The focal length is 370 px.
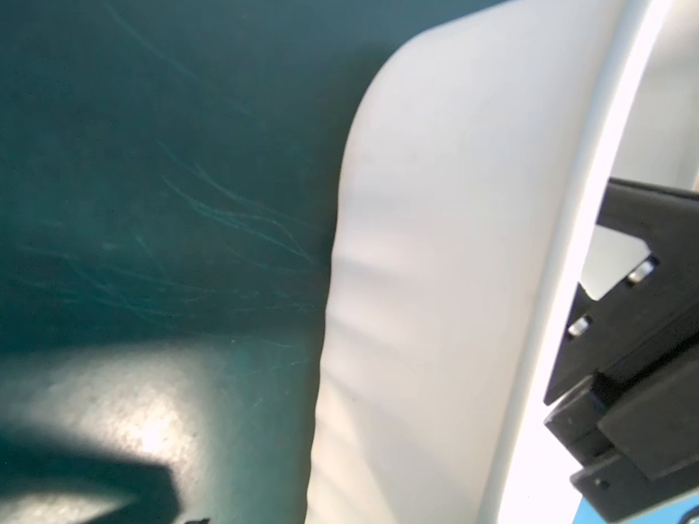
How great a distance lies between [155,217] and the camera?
7.7 centimetres

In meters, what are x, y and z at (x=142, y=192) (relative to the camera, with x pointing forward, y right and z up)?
(0.074, -0.041, 0.012)

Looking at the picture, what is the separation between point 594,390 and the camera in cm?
9.9

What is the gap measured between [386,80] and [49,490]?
0.109 m

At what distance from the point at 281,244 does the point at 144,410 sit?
0.163ft

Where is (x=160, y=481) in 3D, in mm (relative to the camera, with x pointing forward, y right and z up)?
(89, -48, -52)

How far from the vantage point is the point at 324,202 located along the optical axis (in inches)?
4.27

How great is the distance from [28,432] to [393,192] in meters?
0.084

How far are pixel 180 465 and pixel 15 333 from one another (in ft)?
0.163

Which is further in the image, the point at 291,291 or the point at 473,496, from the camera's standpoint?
the point at 291,291

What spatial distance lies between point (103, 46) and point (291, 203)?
4.8 centimetres

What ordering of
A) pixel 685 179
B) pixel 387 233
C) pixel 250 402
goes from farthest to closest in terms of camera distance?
pixel 685 179
pixel 250 402
pixel 387 233

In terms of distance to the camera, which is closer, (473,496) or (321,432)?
(473,496)

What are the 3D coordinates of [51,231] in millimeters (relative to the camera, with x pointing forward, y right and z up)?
(65, -52, 5)

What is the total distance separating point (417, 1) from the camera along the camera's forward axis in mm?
117

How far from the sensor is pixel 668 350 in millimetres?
94

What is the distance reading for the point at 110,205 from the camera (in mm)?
71

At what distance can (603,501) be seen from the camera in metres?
0.101

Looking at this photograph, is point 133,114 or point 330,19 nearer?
point 133,114

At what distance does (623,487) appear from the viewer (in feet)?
0.316

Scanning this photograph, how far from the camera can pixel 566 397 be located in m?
0.107

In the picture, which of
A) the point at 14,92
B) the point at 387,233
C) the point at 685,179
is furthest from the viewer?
the point at 685,179
